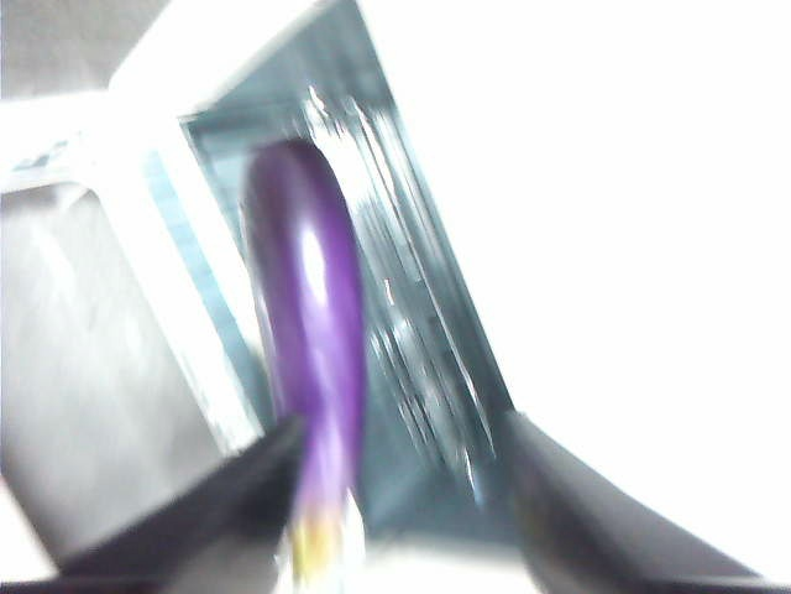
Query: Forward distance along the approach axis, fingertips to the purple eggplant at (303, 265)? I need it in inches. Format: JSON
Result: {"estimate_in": 2.5}
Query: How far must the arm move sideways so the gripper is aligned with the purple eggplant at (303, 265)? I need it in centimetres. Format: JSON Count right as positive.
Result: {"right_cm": -3.3}
